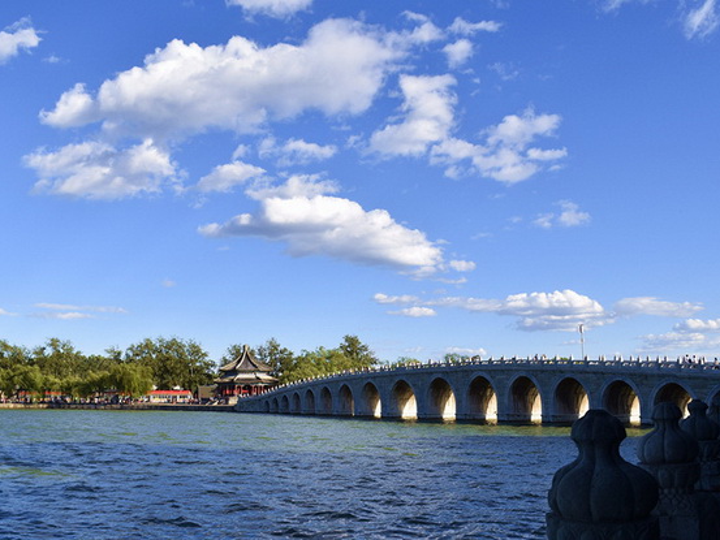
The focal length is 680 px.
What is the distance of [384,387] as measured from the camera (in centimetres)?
7215

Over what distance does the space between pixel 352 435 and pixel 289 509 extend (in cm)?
2863

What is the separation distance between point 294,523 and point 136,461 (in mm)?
15542

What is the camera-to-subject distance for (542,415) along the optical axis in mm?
53523

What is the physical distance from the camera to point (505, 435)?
142 ft

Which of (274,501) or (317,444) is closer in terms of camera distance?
(274,501)

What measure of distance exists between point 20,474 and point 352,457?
13651 millimetres

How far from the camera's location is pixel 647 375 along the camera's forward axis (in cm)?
4343

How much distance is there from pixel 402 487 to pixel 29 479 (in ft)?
44.4

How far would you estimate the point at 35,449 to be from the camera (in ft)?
115

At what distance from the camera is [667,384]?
139 feet

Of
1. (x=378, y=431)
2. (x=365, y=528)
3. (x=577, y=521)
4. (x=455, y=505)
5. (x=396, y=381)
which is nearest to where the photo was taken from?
(x=577, y=521)

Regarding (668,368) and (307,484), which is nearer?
(307,484)

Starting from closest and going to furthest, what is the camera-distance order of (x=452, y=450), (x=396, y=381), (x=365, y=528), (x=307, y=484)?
(x=365, y=528), (x=307, y=484), (x=452, y=450), (x=396, y=381)

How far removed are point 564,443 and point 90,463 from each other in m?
23.7

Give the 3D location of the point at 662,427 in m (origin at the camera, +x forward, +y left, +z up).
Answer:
(3.66, -1.60, -0.84)

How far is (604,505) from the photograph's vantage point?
8.35 feet

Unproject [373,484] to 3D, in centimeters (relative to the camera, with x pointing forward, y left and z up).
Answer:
(2236, -42, -704)

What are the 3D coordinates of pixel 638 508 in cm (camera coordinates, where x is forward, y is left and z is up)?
(260, -105, -90)

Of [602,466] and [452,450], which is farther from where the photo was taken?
[452,450]

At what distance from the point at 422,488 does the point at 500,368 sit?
36398mm

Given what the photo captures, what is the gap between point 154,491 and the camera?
69.8ft

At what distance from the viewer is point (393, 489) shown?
2141 cm
